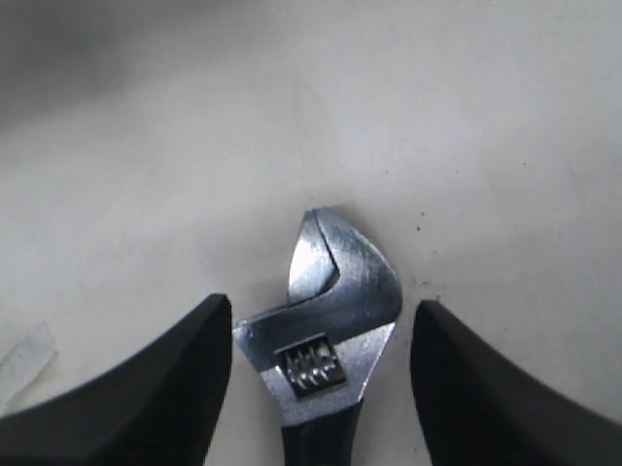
From the lens, the surface at (619, 60) is about 13.6 cm away.
The estimated depth of the surface at (539, 411) from the camera is 7.0 cm.
Between the surface at (335, 135) and the surface at (143, 412), the one closer to the camera is the surface at (143, 412).
Between the surface at (213, 325) and the surface at (546, 196), the one more in the foreground is the surface at (213, 325).
